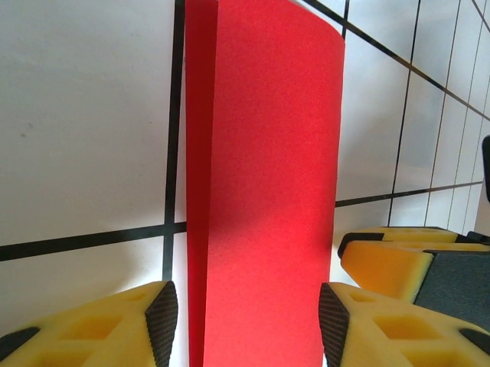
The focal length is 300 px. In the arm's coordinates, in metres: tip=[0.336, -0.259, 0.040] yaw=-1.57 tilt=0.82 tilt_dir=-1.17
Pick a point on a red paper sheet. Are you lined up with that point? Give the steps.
Red paper sheet: at (264, 60)
Where the gripper would land if lowered straight down: (199, 269)
Gap right in the image ≈ 0.030 m
Gap up in the image ≈ 0.077 m
Image right, in the arm's axes = (cos(yaw), sin(yaw)) = (cos(-1.57), sin(-1.57)) = (0.001, -1.000)
Image up, in the arm's axes = (-sin(yaw), cos(yaw)) = (1.000, 0.001)
Move = gap right × image right + gap up × image up = 0.030 × (0.001, -1.000) + 0.077 × (1.000, 0.001) = (0.077, -0.030) m
Target = tip + move = (0.336, -0.259) + (0.077, -0.030) = (0.413, -0.289) m
Distance to move = √(0.077² + (-0.030)²) = 0.083 m
Lined up (within 0.02 m)? 0.083 ≥ 0.02, so no
